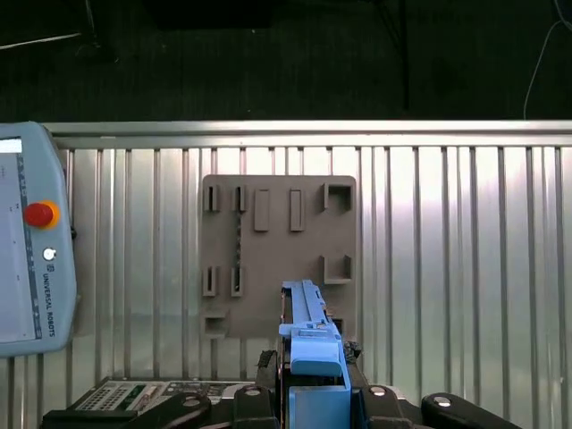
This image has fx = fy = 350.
Measured from the camera, the disk near (308, 334) is 6 inches away.
Measured from the camera, the fixture plate near (269, 260) is 19 inches away.
Measured from the camera, the teach pendant near (27, 241) is 17 inches away.
Measured from the camera, the surface at (22, 190) is 17 inches away.
Measured from the camera, the slatted table near (465, 267) is 19 inches away.
Measured from the camera, the surface at (6, 224) is 18 inches away.
The surface at (137, 54) has a depth from the camera of 52 inches.
From the lens, the surface at (537, 371) is about 19 inches away.
